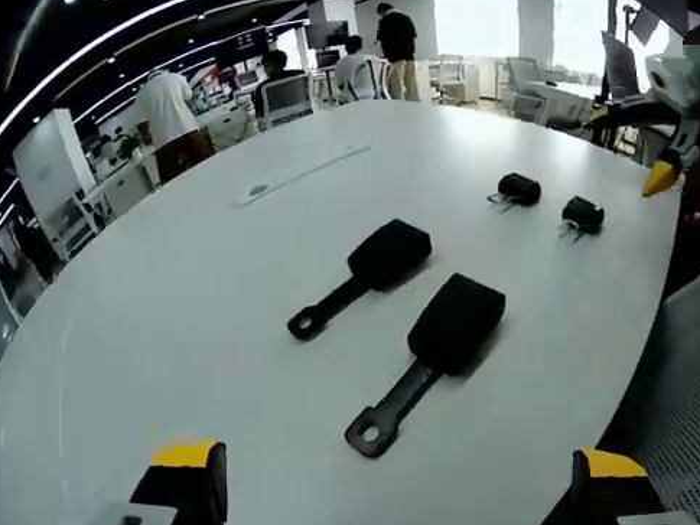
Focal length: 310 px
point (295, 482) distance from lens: 17.3cm
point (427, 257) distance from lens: 32.2cm
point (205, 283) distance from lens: 38.5cm
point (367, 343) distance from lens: 25.4cm
